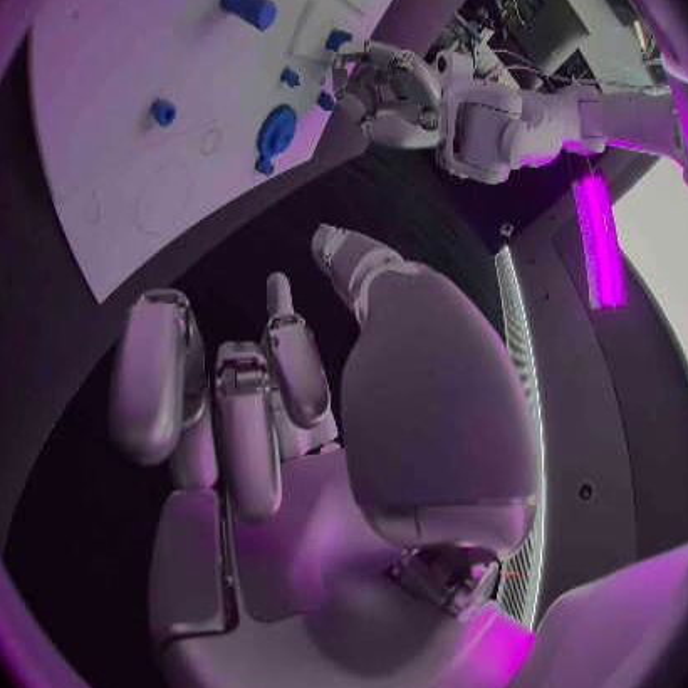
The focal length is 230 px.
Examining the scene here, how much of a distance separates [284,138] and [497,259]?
281.9 cm

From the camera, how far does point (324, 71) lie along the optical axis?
0.212 m

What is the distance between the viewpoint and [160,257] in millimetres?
219

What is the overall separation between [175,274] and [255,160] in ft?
0.576

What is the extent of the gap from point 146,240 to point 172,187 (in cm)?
5.2

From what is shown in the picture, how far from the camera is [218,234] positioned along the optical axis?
0.318 meters

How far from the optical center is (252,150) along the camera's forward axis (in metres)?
0.228

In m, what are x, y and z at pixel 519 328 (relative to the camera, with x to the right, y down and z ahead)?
(1.515, -0.081, 1.614)

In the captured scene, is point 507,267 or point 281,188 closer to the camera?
point 281,188

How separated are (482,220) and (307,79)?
2.642 metres

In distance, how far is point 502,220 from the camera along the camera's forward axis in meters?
2.017

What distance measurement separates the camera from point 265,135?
0.214 m

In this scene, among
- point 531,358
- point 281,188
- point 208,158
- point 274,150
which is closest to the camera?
point 208,158

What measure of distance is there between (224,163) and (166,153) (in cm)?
8.6

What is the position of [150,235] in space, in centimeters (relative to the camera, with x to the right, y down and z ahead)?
(-19.5, -8.3, 16.5)

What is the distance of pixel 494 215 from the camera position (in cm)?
202.7

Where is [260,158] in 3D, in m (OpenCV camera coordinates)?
(-0.112, -0.198, 0.250)

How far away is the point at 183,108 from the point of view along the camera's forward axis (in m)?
0.108

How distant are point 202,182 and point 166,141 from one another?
0.074 m

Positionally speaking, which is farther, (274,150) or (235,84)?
(274,150)

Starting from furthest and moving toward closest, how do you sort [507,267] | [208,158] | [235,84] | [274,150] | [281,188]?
1. [507,267]
2. [281,188]
3. [274,150]
4. [208,158]
5. [235,84]

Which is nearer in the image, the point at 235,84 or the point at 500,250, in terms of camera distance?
the point at 235,84

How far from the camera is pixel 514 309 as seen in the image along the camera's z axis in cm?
174.1
